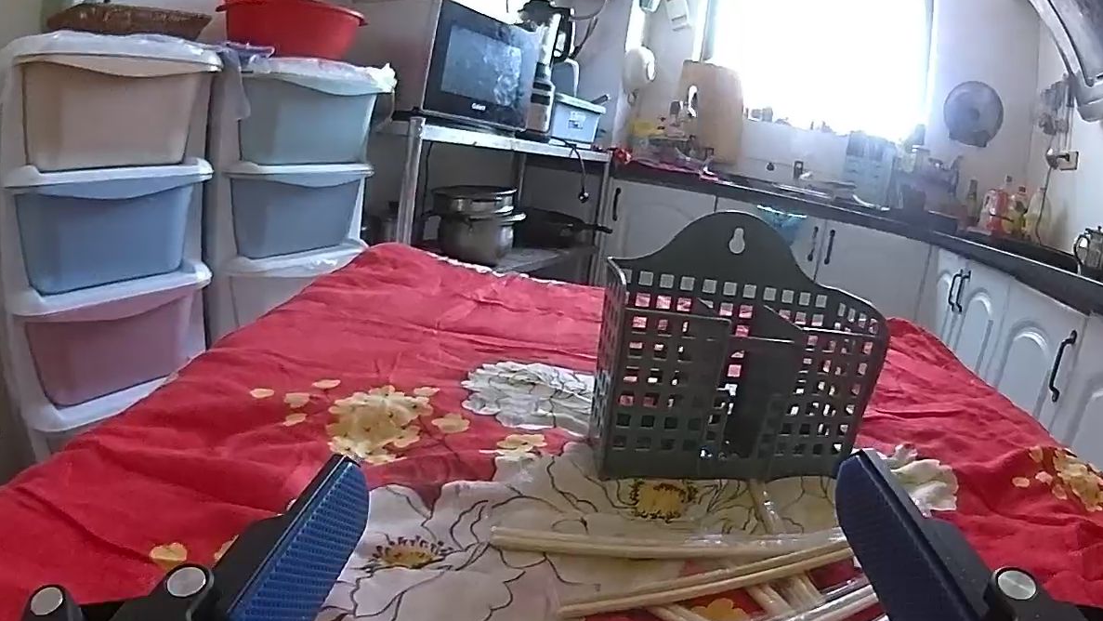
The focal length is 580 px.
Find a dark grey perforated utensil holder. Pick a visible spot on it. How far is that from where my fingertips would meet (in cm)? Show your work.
Where the fingertips would meet: at (590, 459), depth ≈ 13.1 cm
Dark grey perforated utensil holder: at (735, 368), depth ≈ 32.2 cm
Ahead = object depth - fingertip depth = 32.2 - 13.1 = 19.1 cm
Right of the fingertips ≈ 8.3 cm
Down from the fingertips ≈ -0.1 cm
Straight-line distance = √(ahead² + right² + down²) = √(19.1² + 8.3² + (-0.1)²) = 20.8 cm
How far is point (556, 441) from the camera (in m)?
0.363
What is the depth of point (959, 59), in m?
2.063
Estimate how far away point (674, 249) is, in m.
0.373
